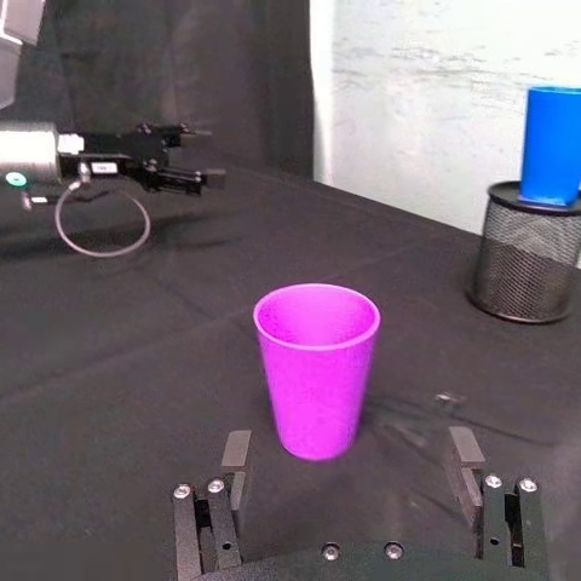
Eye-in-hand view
[INFO] the purple cup longest visible dimension (mm): 95
[INFO] the purple cup real width (mm): 54
